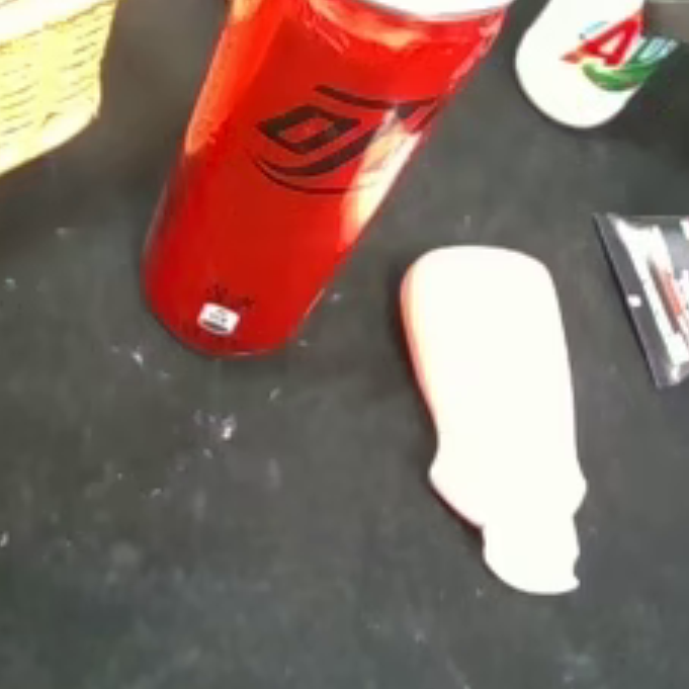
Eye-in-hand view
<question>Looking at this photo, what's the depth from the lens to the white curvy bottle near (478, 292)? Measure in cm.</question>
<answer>32.4 cm.</answer>
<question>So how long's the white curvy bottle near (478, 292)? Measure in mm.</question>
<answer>117 mm.</answer>
